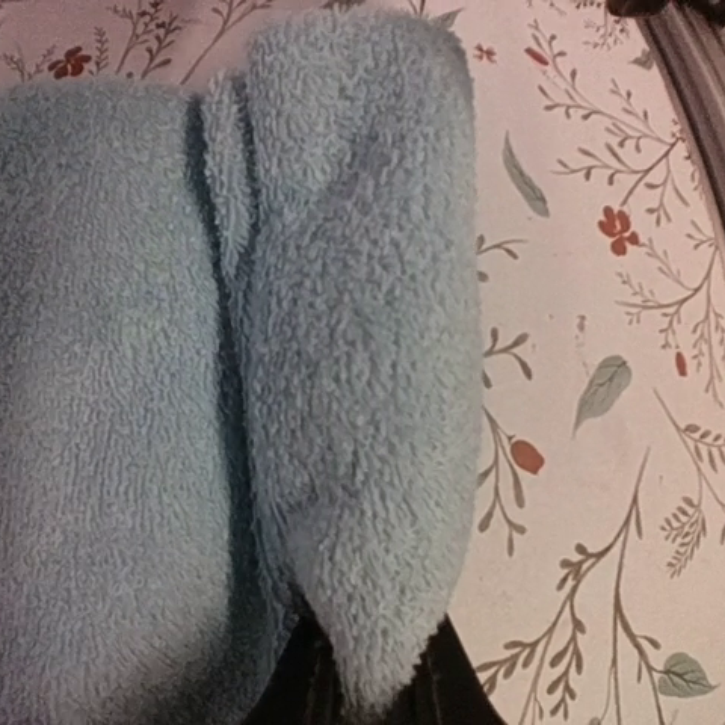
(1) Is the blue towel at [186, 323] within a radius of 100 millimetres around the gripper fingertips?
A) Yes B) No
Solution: A
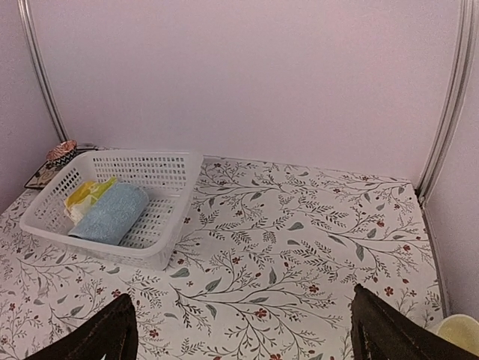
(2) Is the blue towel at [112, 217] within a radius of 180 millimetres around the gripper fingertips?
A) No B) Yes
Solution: A
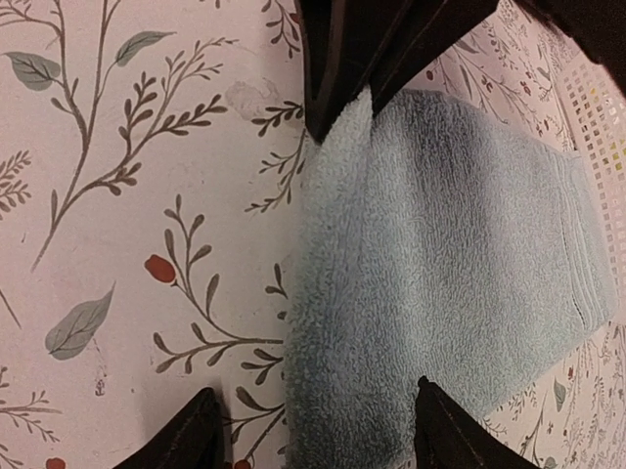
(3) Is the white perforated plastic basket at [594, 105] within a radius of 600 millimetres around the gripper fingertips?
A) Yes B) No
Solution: A
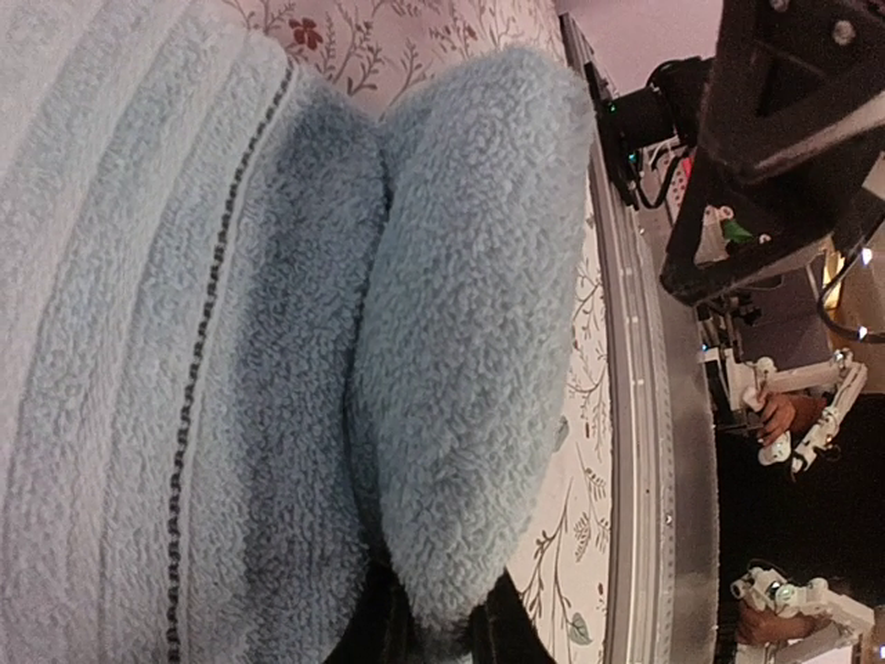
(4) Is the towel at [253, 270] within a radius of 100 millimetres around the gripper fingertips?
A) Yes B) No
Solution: A
